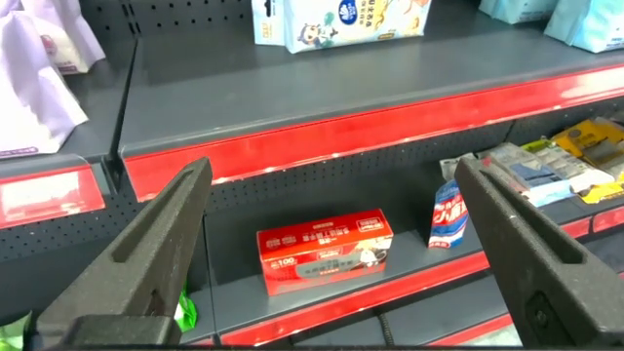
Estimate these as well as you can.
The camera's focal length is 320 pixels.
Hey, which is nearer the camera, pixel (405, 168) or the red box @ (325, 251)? the red box @ (325, 251)
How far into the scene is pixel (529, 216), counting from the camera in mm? 95 millimetres
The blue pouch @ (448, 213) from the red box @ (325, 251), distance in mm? 266 millimetres
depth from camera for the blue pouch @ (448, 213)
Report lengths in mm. 627 millimetres
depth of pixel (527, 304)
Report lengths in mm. 87 millimetres
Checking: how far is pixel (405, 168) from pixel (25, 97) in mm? 807 millimetres
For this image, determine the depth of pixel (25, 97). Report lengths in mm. 252 millimetres
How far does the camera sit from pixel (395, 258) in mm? 677 millimetres
